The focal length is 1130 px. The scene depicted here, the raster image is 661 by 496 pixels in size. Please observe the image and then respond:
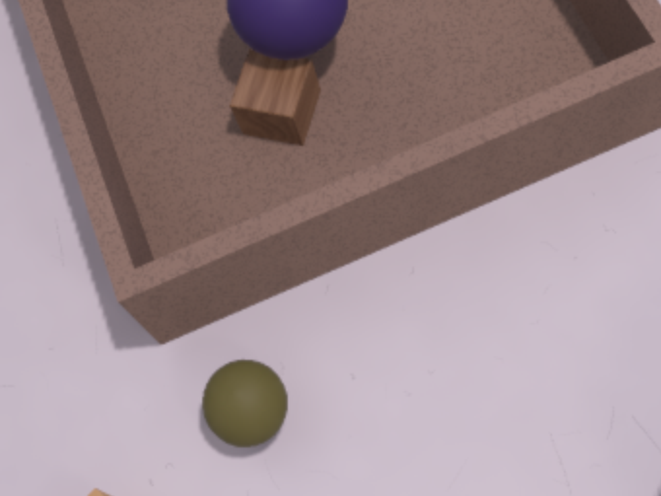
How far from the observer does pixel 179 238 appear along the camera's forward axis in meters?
0.628

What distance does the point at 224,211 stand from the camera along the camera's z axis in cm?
63.0

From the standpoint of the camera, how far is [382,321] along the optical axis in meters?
0.598

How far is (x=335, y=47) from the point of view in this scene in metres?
0.657

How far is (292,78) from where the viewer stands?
0.611 m

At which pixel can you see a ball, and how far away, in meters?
(245, 403), 0.549 meters

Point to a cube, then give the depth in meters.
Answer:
[277,98], 0.608 meters
